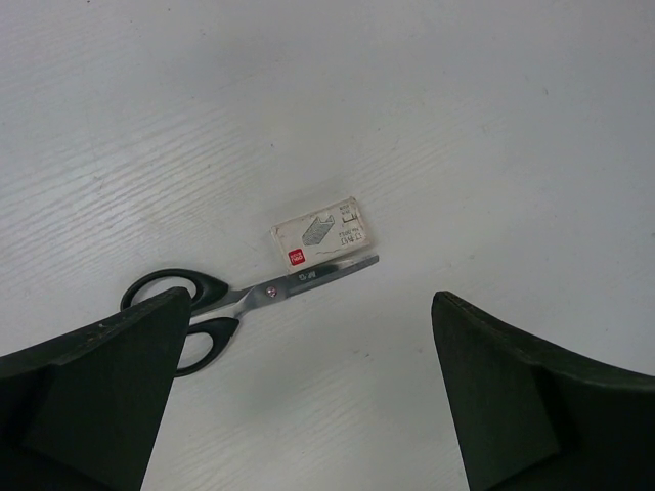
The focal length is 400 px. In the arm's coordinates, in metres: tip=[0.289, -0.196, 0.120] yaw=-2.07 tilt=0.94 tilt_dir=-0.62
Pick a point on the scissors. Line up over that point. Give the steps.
Scissors: at (256, 297)
Spot straight below the gripper: (288, 286)
Error right in the picture ≈ -0.020 m
Error up in the picture ≈ -0.007 m
Picture right, in the arm's axes = (cos(yaw), sin(yaw)) = (cos(-2.07), sin(-2.07)) = (-0.479, -0.878)
Picture up, in the arm's axes = (-sin(yaw), cos(yaw)) = (0.878, -0.479)
Move = error right × picture right + error up × picture up = -0.020 × (-0.479, -0.878) + (-0.007) × (0.878, -0.479) = (0.003, 0.021) m
Goal = tip + move = (0.289, -0.196) + (0.003, 0.021) = (0.292, -0.175) m
Distance to move = √(0.003² + 0.021²) = 0.021 m
Already lined up (within 0.02 m)? 0.021 ≥ 0.02, so no
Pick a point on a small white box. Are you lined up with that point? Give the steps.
Small white box: at (319, 231)
Spot straight below the gripper: (288, 286)
Error right in the picture ≈ 0.017 m
Error up in the picture ≈ 0.033 m
Picture right, in the arm's axes = (cos(yaw), sin(yaw)) = (cos(-2.07), sin(-2.07)) = (-0.479, -0.878)
Picture up, in the arm's axes = (-sin(yaw), cos(yaw)) = (0.878, -0.479)
Move = error right × picture right + error up × picture up = 0.017 × (-0.479, -0.878) + 0.033 × (0.878, -0.479) = (0.021, -0.031) m
Goal = tip + move = (0.289, -0.196) + (0.021, -0.031) = (0.310, -0.227) m
Distance to move = √(0.021² + (-0.031)²) = 0.037 m
Lined up (within 0.02 m)? 0.037 ≥ 0.02, so no
